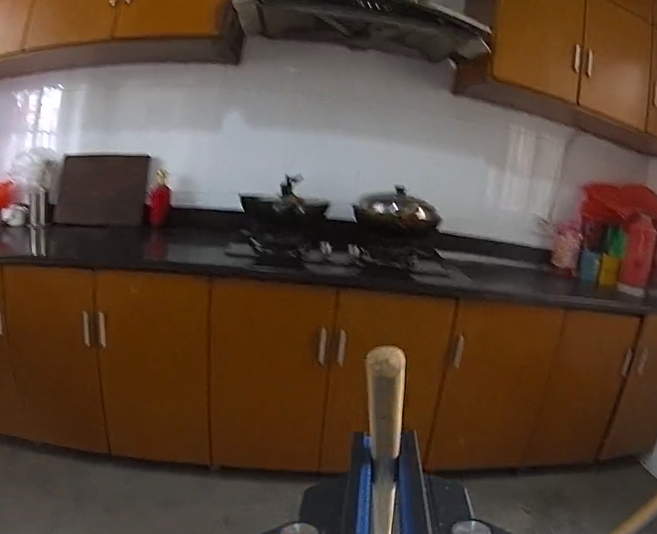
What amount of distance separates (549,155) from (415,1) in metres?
1.028

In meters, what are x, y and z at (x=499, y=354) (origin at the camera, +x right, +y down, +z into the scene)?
(0.577, 0.287, 1.444)

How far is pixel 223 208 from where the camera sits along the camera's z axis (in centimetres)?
186.0

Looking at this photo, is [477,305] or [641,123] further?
[641,123]

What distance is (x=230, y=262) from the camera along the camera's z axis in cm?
135.6

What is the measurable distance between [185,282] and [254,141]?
2.483 feet

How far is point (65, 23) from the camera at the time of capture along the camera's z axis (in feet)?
4.288

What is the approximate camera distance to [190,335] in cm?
135.5

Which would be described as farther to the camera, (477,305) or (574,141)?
(574,141)

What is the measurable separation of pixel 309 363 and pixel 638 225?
1.464 metres

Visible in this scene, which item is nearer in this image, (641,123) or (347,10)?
(347,10)

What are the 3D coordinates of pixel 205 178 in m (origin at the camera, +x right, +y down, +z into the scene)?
(-0.512, -0.372, 1.831)

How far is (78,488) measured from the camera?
4.198 ft

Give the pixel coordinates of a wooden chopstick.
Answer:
(384, 400)

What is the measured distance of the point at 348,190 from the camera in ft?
6.181

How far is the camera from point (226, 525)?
124.6cm

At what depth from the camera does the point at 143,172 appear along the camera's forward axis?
1756 mm

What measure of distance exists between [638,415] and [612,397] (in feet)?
0.717

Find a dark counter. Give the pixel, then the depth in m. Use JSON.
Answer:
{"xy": [178, 255], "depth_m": 1.399}
